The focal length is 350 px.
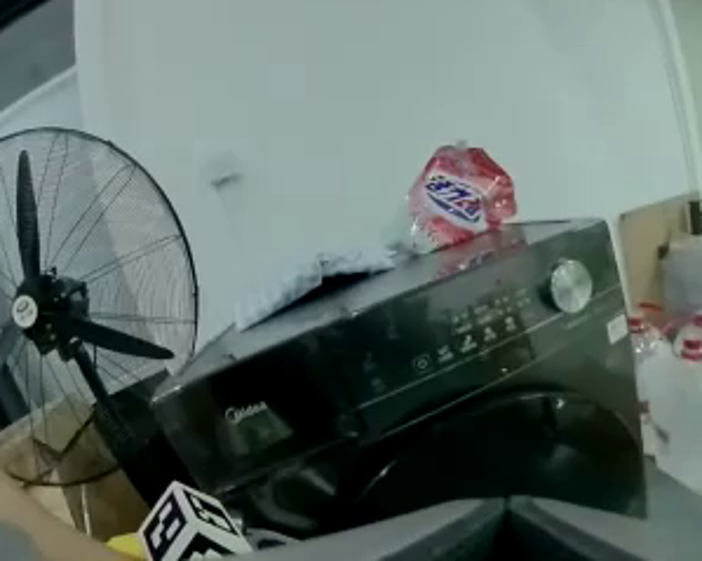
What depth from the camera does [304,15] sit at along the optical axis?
1.053 meters

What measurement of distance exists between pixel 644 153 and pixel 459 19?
0.986 meters

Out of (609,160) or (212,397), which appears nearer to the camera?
(212,397)

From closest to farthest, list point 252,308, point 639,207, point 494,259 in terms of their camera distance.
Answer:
point 494,259
point 252,308
point 639,207

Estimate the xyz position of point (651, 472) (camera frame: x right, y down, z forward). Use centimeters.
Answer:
(88.2, 61.3, 72.1)

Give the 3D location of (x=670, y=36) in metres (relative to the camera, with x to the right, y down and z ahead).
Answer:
(1.388, -1.312, 1.094)

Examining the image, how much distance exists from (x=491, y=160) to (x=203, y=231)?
2.731ft

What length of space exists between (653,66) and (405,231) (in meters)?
1.624

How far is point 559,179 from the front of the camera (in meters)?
1.158

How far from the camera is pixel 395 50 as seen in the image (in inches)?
42.52

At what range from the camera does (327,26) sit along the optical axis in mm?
1061

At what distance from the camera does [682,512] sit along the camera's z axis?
555 millimetres

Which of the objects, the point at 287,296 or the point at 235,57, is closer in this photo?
the point at 287,296

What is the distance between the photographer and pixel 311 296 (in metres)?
0.607

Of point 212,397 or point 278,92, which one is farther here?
point 278,92

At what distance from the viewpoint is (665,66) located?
1143 millimetres

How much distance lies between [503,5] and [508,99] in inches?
15.14

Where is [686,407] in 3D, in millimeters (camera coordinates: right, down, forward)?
(854, 335, 603)

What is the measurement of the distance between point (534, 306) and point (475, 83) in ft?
3.409

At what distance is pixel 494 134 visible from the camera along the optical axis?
112.7 centimetres

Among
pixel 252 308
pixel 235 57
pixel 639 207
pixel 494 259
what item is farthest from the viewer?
pixel 639 207

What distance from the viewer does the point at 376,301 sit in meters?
0.368

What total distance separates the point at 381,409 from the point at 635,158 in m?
1.573
